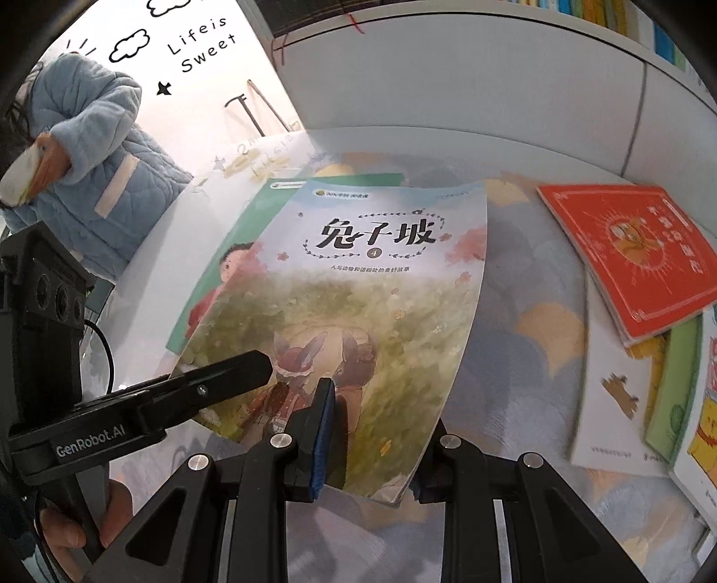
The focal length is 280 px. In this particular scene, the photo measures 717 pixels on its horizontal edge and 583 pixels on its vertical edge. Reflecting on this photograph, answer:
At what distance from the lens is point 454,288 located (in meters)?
0.121

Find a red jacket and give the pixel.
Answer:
(200, 307)

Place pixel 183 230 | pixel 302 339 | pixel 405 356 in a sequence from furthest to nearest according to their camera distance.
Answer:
pixel 183 230, pixel 302 339, pixel 405 356

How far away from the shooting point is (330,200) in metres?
0.194

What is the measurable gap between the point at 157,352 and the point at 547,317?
1.087 ft

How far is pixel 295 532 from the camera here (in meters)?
0.120

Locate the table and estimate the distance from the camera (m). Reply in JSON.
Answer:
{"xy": [515, 314], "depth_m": 0.147}

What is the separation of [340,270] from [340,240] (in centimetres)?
2.6

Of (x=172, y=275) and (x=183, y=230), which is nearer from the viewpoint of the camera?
(x=172, y=275)

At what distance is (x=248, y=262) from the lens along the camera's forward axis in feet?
0.554

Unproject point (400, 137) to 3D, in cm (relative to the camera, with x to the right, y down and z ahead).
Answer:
(4.9, -21.0, 28.1)

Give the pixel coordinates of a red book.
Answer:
(627, 255)

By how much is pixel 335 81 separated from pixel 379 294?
339mm

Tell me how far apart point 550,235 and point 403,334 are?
0.148 m

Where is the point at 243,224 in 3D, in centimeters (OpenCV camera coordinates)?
(-12.0, -9.2, 25.8)

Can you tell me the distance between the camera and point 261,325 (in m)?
0.140

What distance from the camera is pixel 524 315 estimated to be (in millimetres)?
145

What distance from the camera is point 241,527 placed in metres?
0.040

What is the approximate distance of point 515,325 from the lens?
5.68 inches

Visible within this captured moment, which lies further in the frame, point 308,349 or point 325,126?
point 325,126

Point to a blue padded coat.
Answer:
(99, 179)
